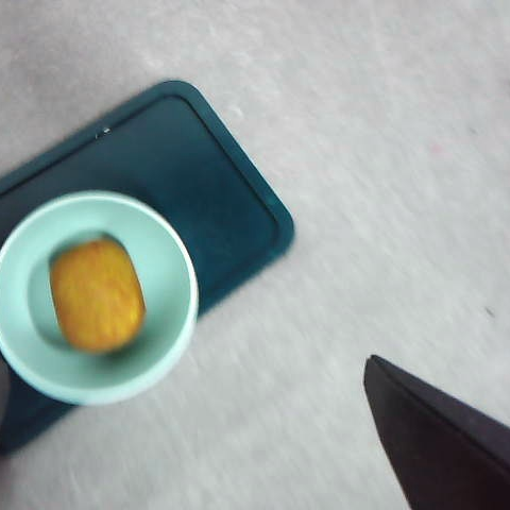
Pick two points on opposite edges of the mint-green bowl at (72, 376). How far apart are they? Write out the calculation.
Actual size ≈ 12.8 cm
Edges: (92, 191), (92, 404)
Size in the image = 404 - 191 = 213 px
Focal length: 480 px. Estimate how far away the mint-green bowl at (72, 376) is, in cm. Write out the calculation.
Distance from the camera = focal length × actual size / size in the image = 480 × 12.8 / 213 = 28.8 cm
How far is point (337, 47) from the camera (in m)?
0.404
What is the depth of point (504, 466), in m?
0.075
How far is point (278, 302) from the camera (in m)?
0.357
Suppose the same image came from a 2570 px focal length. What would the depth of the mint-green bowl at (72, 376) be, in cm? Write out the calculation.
Distance from the camera = focal length × actual size / size in the image = 2570 × 12.8 / 213 = 154.4 cm
